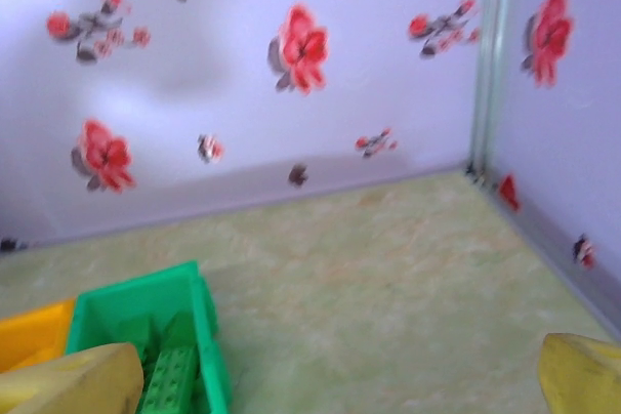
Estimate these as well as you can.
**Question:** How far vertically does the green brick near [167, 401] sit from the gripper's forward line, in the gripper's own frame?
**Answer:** 21.3 centimetres down.

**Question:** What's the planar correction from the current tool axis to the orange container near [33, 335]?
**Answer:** 29.6 centimetres left; 21.1 centimetres down.

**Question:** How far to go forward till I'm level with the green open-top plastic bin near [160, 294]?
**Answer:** 26.6 centimetres.

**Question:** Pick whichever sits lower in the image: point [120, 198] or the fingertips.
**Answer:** The fingertips.

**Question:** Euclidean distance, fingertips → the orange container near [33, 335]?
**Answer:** 43.0 centimetres.

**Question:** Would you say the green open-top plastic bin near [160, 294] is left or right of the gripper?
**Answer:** Left.

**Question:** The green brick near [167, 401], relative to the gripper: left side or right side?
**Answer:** Left.

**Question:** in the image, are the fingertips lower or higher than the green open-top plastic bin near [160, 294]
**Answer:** Lower.

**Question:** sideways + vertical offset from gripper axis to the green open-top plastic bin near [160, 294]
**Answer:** 18.0 centimetres left; 18.8 centimetres down.

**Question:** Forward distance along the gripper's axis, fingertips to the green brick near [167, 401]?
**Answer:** 15.8 centimetres.

